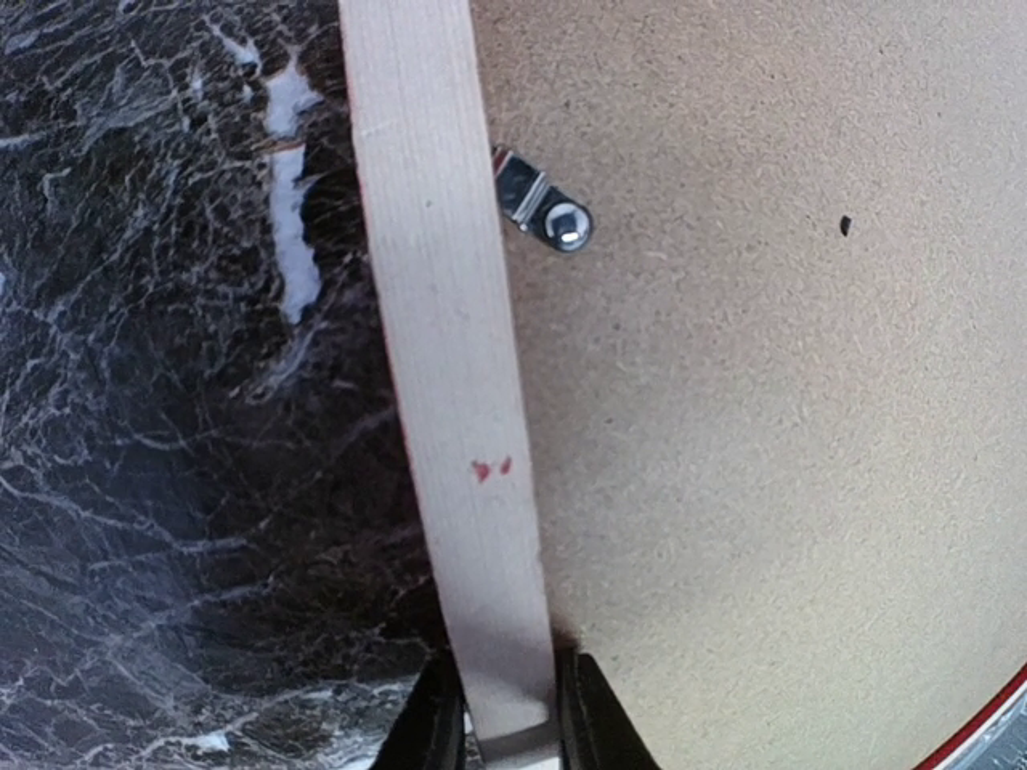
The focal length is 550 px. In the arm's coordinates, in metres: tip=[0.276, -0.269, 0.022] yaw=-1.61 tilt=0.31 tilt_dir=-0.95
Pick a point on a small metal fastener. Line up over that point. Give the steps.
Small metal fastener: at (533, 204)
Going straight down, the gripper lands at: (512, 678)
Error right in the image ≈ 0.004 m
Error up in the image ≈ 0.082 m
Image right, in the arm's axes = (cos(yaw), sin(yaw)) = (cos(-1.61), sin(-1.61)) = (-0.039, -0.999)
Image up, in the arm's axes = (-sin(yaw), cos(yaw)) = (0.999, -0.039)
Move = error right * image right + error up * image up = 0.004 * (-0.039, -0.999) + 0.082 * (0.999, -0.039) = (0.082, -0.007) m
Target = tip + move = (0.276, -0.269) + (0.082, -0.007) = (0.358, -0.276) m
Length of the move = sqrt(0.082^2 + (-0.007)^2) = 0.082 m
Lined up before moving (within 0.02 m)? 0.082 >= 0.02, so no
